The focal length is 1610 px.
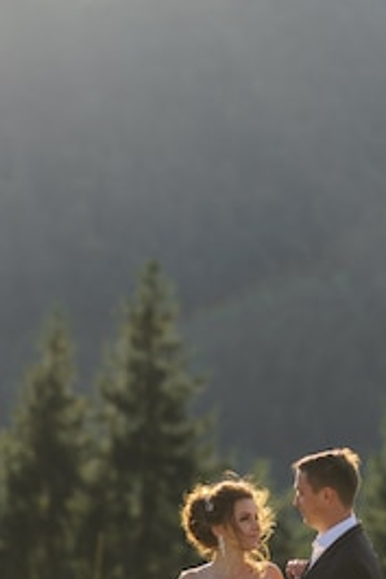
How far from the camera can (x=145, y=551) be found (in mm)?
37608

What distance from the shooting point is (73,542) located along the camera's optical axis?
38.5 metres

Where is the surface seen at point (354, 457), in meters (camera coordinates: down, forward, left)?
(0.80, 7.62, -0.77)

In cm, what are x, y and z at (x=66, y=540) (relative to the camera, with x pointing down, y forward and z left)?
(613, 3912, 309)

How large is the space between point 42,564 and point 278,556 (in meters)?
5.88

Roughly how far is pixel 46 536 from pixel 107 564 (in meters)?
2.53

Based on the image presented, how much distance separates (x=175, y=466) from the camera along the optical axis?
38.7 meters

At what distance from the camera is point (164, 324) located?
129 ft

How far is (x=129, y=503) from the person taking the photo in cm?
3843

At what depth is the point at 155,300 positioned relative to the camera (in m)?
39.6

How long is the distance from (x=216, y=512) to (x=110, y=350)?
32788 millimetres

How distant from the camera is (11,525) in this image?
3938 centimetres

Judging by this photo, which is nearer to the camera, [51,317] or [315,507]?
[315,507]

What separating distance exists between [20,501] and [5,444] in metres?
1.49

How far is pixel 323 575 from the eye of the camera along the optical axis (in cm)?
747

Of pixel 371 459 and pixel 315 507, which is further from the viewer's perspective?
pixel 371 459

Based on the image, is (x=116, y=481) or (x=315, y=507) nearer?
(x=315, y=507)

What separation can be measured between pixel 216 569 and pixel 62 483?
1268 inches

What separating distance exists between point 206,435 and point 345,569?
32.9 metres

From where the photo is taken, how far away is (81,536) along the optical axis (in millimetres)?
38305

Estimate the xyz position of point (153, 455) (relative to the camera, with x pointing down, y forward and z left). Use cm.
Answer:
(401, 3873, 95)
